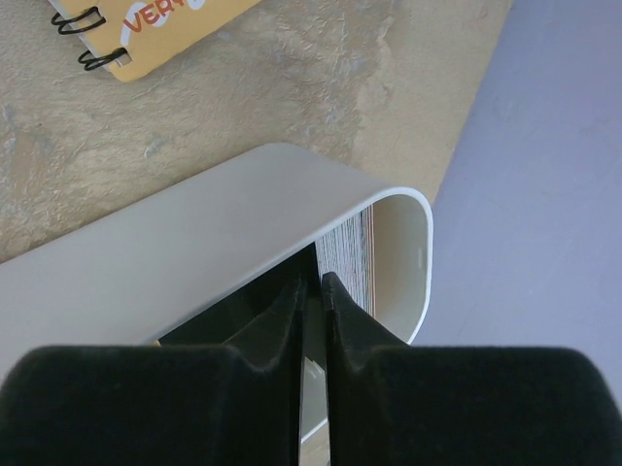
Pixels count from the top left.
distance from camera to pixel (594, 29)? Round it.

Roughly 25 centimetres

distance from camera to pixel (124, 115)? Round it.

Roughly 14 centimetres

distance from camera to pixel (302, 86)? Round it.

Roughly 18 centimetres

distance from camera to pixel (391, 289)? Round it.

Roughly 19 centimetres

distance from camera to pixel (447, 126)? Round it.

Roughly 27 centimetres

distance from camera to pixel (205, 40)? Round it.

Roughly 15 centimetres

